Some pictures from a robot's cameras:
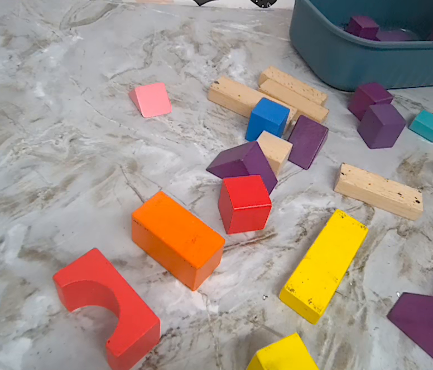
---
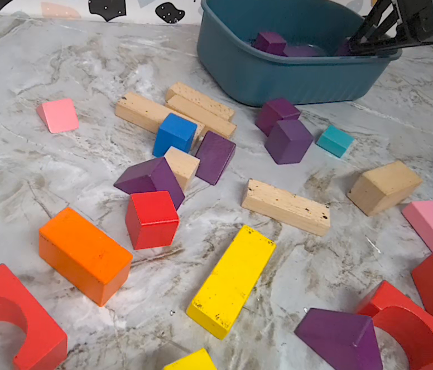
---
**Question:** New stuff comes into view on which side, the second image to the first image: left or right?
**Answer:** Left

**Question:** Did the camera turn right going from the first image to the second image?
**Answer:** Yes

